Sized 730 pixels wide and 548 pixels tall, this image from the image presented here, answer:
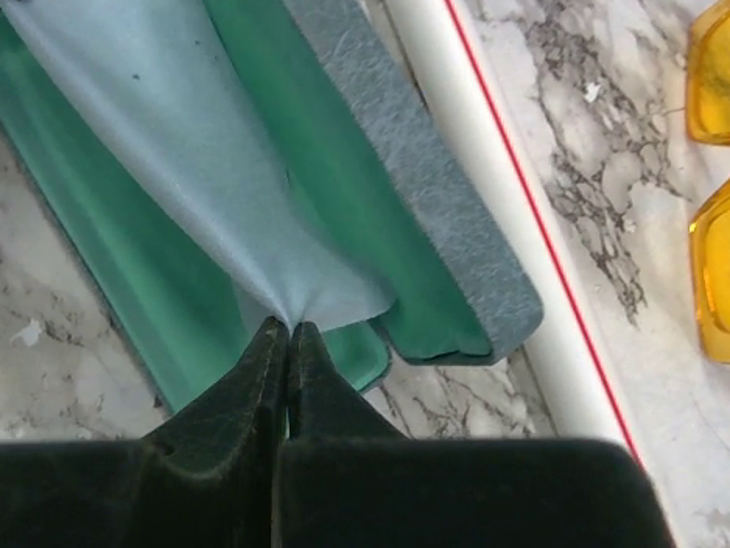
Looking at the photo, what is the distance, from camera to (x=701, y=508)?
9.15 inches

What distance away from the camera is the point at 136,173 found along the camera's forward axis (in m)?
0.149

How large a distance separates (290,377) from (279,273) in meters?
0.048

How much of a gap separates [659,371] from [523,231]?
0.281 ft

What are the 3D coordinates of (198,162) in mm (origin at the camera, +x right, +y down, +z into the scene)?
(-44, -29, 157)

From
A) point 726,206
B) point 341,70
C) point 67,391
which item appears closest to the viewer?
point 341,70

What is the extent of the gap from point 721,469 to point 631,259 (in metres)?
0.084

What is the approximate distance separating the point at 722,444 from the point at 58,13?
0.268 m

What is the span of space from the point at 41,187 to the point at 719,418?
0.832ft

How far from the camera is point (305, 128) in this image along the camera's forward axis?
0.530 feet

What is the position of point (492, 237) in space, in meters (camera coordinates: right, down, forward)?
(0.027, -0.008, 0.132)

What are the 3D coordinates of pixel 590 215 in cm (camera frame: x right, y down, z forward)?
(8.6, -2.2, 23.8)

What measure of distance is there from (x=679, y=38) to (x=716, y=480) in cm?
17.8

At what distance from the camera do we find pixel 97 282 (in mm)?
181

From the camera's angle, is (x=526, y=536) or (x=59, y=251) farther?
(x=59, y=251)

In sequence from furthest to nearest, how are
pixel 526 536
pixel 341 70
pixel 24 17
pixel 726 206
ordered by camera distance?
pixel 726 206 → pixel 24 17 → pixel 341 70 → pixel 526 536

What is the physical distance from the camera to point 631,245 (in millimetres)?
241

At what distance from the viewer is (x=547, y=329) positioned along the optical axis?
0.201m

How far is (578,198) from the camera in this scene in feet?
0.781

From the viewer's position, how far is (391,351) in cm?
20.7

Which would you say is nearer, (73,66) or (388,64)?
(388,64)

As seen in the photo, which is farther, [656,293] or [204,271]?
[656,293]

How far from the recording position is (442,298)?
139mm
